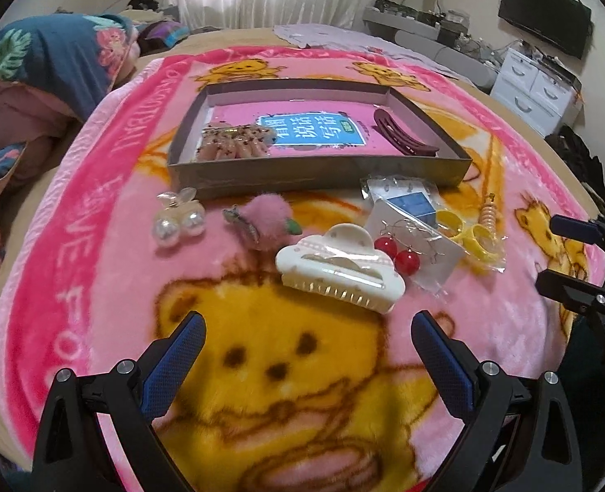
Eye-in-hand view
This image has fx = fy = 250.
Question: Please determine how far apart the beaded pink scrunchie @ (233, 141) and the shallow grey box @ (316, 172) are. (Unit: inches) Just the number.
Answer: 3.2

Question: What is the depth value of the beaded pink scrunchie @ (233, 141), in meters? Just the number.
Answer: 0.212

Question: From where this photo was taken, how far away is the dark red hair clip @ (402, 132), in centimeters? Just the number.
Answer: 28.6

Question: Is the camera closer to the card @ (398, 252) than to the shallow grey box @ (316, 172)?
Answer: yes

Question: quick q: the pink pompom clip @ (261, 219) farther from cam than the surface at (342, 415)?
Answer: yes

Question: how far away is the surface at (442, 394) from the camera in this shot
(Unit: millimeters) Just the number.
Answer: 72

